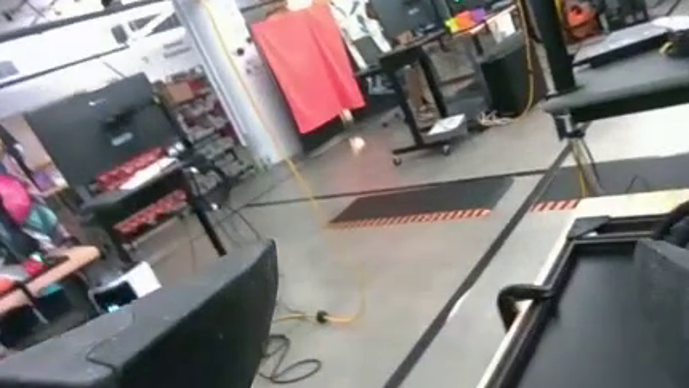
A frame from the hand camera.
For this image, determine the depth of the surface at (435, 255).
~10 feet.
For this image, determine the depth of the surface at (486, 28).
~16 feet.
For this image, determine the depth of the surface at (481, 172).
~12 feet.
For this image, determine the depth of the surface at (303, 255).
~12 feet.
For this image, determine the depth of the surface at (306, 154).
~21 feet.
